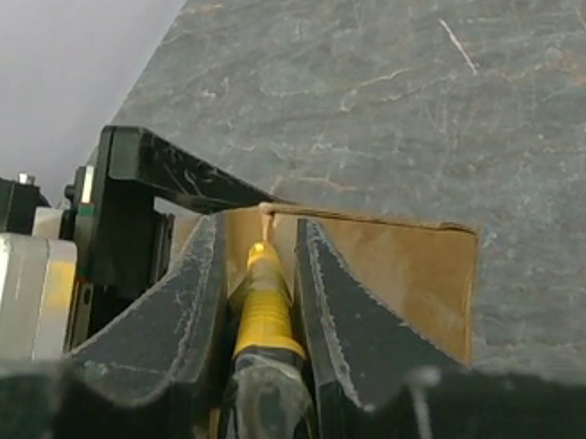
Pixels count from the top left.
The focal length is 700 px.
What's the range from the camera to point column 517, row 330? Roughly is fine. Maybe 0.40 meters.
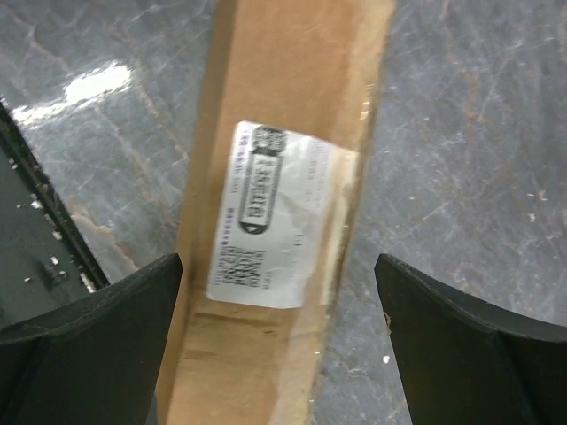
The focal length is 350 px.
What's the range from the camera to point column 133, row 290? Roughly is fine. Maybe 0.10 meters.
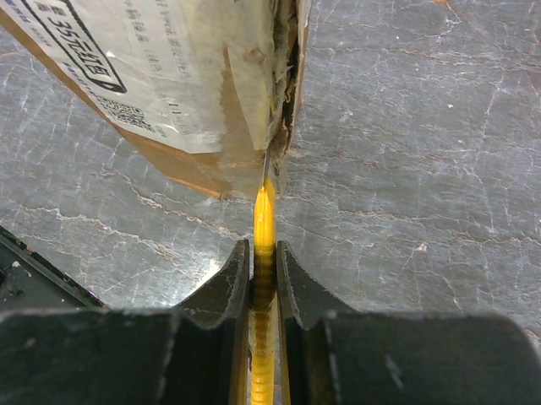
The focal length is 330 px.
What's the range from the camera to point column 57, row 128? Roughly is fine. Maybe 0.23 meters.
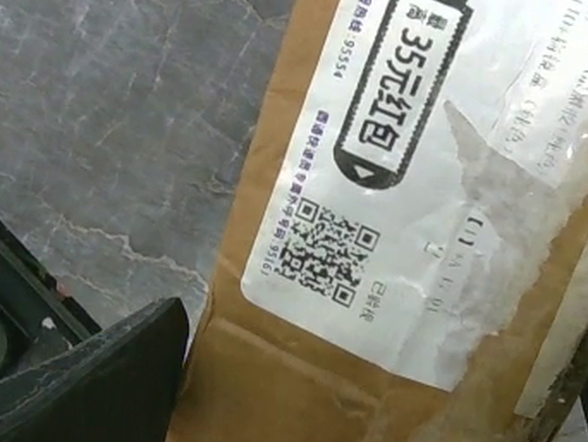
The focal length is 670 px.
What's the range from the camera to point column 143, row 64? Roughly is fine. Maybe 0.27 meters.
